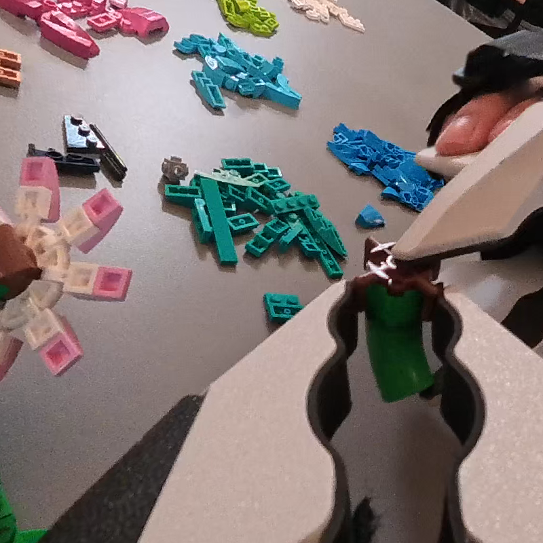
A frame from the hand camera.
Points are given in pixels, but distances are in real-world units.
Checking: how far is point (397, 439) from point (411, 478)?
18 millimetres
How far away does point (41, 43) sit from the point where this was shot?
340 millimetres
How far away from the viewer does point (163, 163) sit?
289 millimetres
For this image, determine the depth of point (359, 297).
133 millimetres
